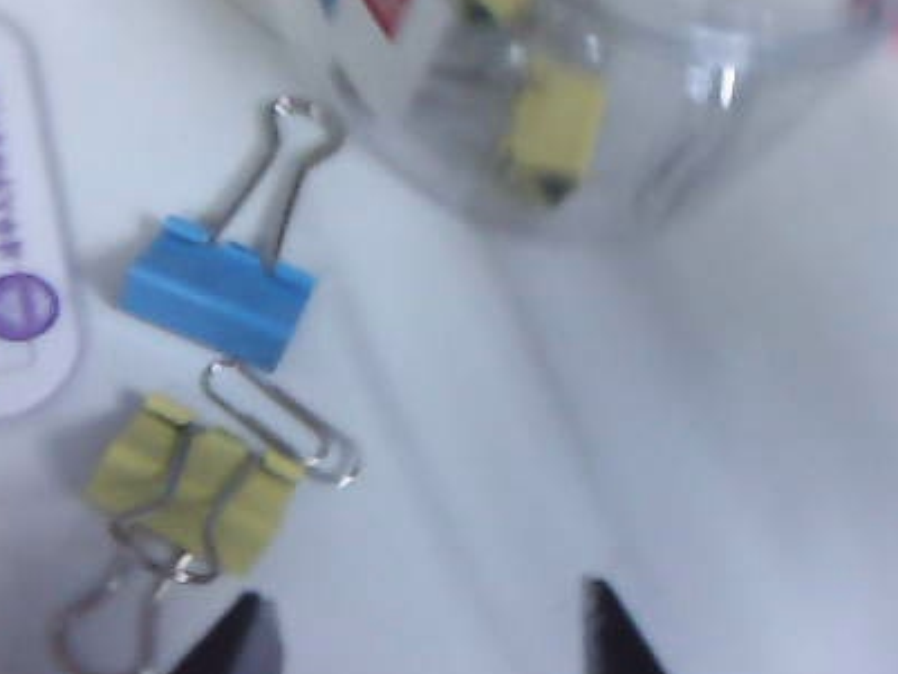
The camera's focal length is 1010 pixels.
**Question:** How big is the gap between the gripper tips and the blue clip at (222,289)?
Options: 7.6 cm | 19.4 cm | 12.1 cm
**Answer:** 7.6 cm

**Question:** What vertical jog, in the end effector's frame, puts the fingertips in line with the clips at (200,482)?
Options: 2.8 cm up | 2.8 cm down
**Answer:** 2.8 cm down

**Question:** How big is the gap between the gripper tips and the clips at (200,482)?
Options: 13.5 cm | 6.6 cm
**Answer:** 6.6 cm

